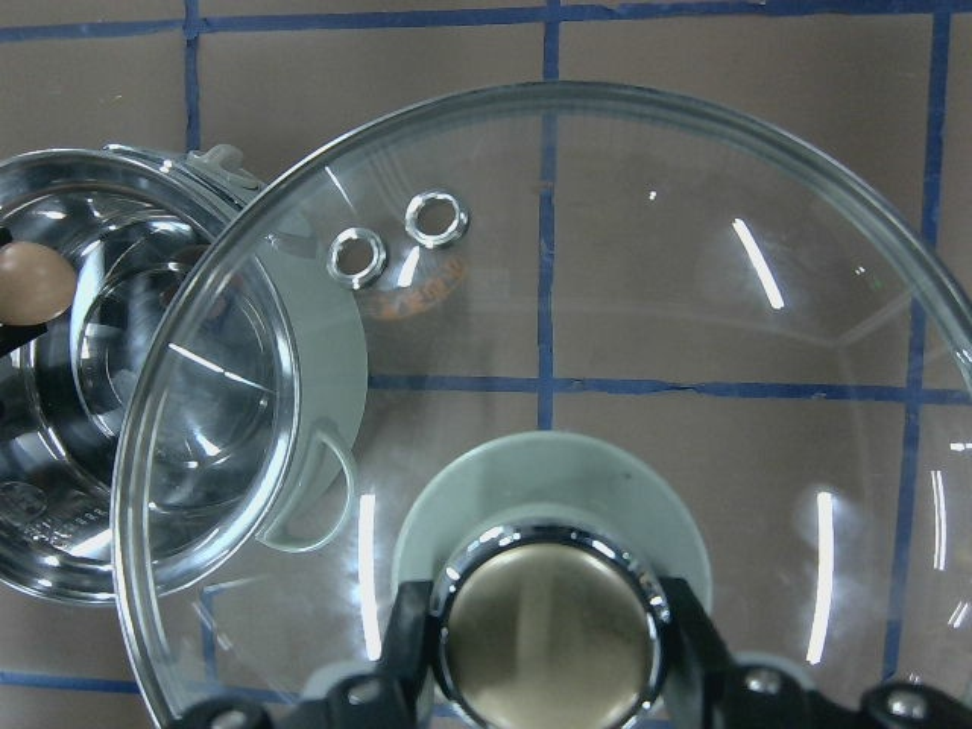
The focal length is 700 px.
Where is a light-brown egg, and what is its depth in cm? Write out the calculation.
Position in the image: (38, 281)
Opposite edges: (37, 243), (37, 324)
Apparent span = 324 - 243 = 81 px
Actual span ≈ 4.5 cm
Depth = focal length · actual span / apparent span = 700 · 4.5 / 81 = 38.9 cm
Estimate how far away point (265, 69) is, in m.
0.47
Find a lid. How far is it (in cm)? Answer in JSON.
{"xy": [640, 318], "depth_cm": 45.9}
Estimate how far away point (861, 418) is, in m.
0.45
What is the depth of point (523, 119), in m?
0.19
